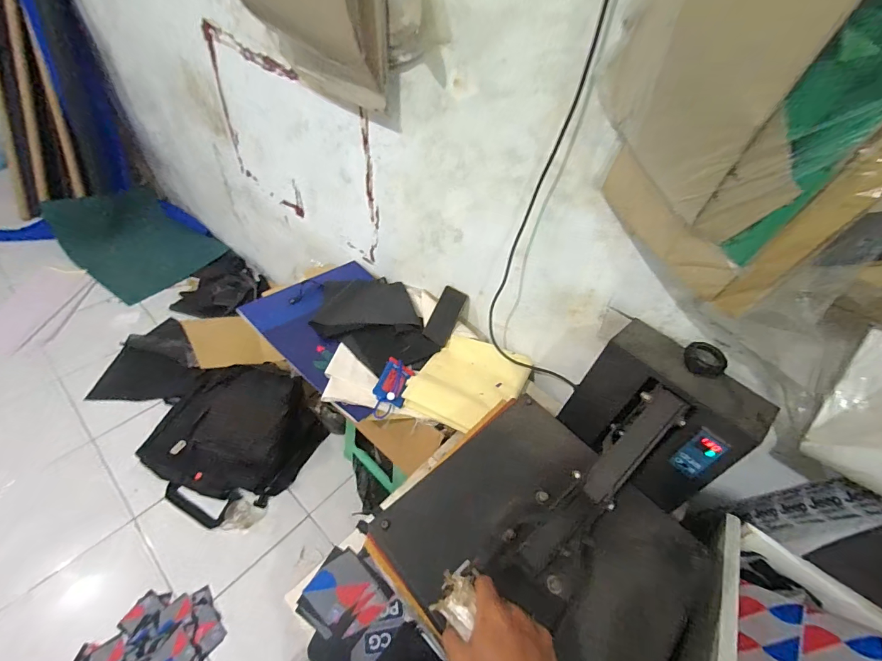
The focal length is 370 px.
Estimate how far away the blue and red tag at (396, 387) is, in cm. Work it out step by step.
Endpoints: (400, 360), (380, 417)
Actual size ≈ 14.5 cm
Size in the image = √((400 - 380)² + (417 - 360)²) = 60 px
Distance from the camera = focal length · actual size / size in the image = 370 · 14.5 / 60 = 89.4 cm
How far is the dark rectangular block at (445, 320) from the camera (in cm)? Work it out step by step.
Endpoints: (458, 290), (432, 341)
Actual size ≈ 16.3 cm
Size in the image = √((458 - 432)² + (341 - 290)²) = 57 px
Distance from the camera = focal length · actual size / size in the image = 370 · 16.3 / 57 = 105.8 cm
